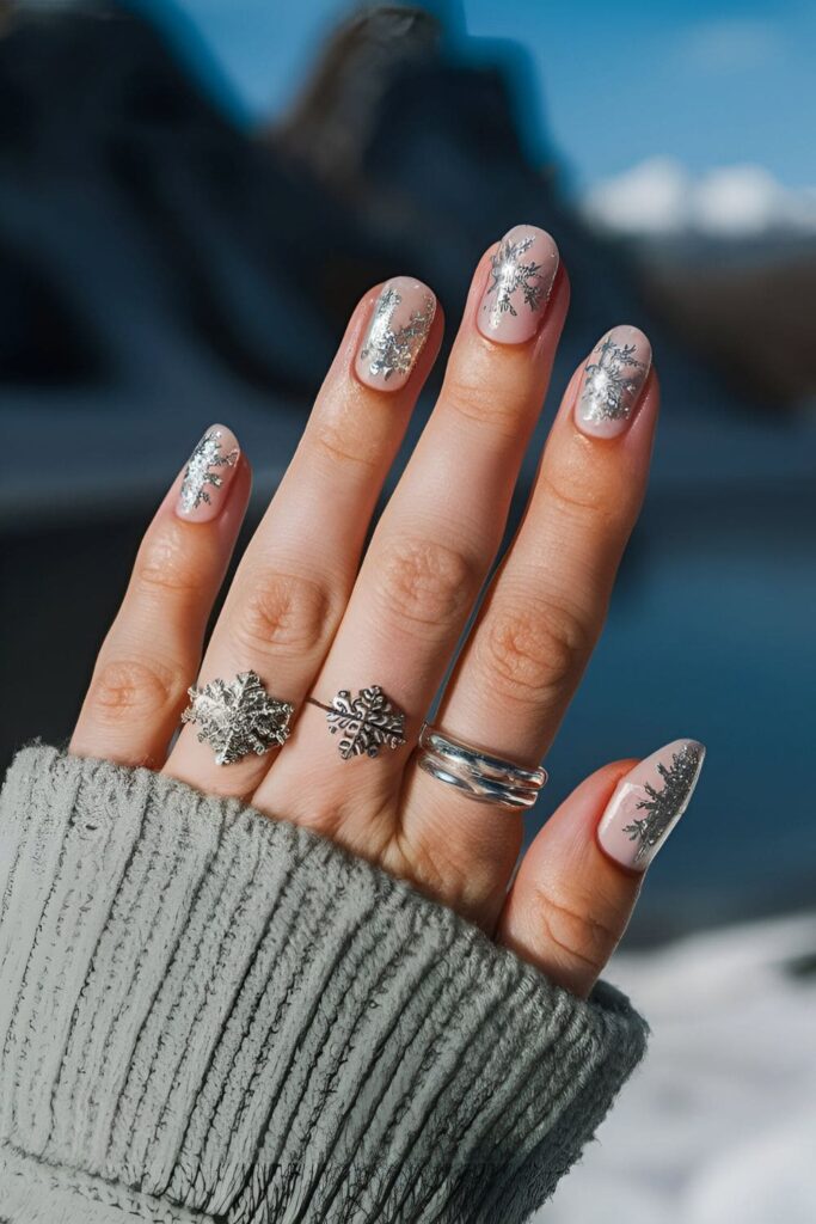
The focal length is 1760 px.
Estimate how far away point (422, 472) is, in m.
0.28
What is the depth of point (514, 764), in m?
0.28
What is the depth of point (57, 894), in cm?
25.4
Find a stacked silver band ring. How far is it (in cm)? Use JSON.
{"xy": [477, 771], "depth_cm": 27.3}
